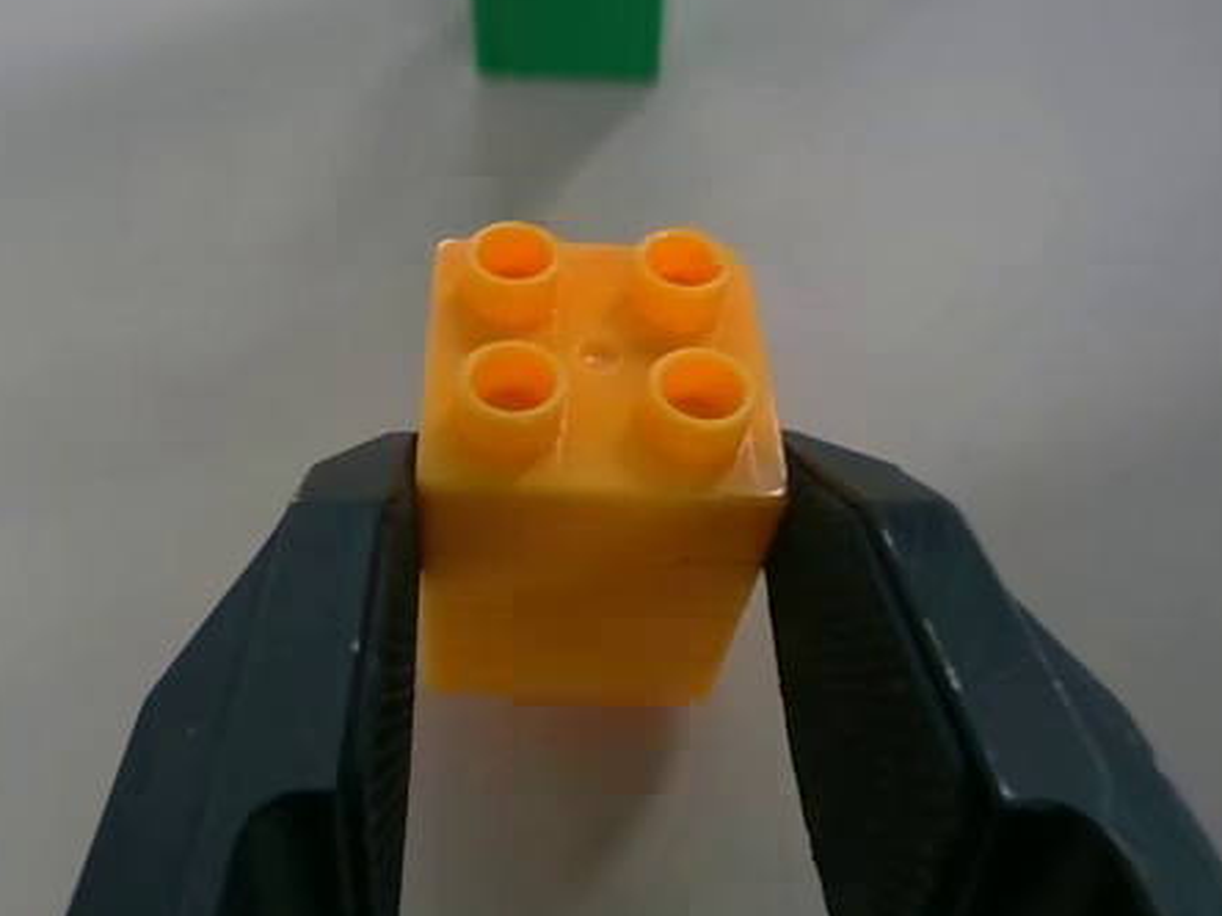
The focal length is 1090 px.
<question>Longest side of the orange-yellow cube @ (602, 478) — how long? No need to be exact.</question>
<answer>The estimated length of the orange-yellow cube @ (602, 478) is 44 mm.</answer>
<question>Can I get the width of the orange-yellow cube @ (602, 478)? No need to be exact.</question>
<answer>A grasp on the orange-yellow cube @ (602, 478) requires a jaw opening of about 31 mm.</answer>
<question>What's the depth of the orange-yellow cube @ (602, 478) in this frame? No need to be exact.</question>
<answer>From the lens, the orange-yellow cube @ (602, 478) is about 90 mm away.</answer>
